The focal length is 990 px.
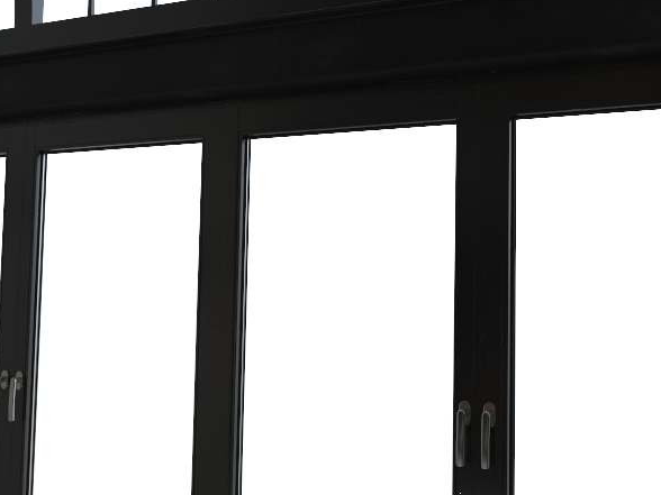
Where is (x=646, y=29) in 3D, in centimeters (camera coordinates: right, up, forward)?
(95, 65, 302)

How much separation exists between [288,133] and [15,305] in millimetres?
1436

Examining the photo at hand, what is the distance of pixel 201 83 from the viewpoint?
3725 millimetres

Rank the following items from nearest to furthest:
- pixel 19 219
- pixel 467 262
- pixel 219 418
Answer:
pixel 467 262 < pixel 219 418 < pixel 19 219

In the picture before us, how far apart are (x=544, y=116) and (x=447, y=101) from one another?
32 centimetres

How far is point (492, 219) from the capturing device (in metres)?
3.23

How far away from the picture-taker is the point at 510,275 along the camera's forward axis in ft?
10.5

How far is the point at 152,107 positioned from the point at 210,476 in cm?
144

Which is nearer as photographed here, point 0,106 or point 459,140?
point 459,140

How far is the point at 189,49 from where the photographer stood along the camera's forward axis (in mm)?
3760

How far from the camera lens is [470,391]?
10.6 feet

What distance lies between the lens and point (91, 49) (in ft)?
13.0

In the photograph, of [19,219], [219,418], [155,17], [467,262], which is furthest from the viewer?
[19,219]

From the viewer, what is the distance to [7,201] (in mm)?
4176

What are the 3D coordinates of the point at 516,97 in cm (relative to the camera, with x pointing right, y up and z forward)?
(60, 48, 322)

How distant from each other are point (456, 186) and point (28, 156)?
74.8 inches

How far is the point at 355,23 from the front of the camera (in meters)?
3.45

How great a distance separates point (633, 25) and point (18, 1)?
8.41 feet

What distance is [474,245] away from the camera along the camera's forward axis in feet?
10.7

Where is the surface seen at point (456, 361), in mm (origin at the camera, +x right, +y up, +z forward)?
(408, -371, 3255)

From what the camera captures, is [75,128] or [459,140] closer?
[459,140]

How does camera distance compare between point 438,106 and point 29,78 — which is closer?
point 438,106

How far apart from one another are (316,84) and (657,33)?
115cm
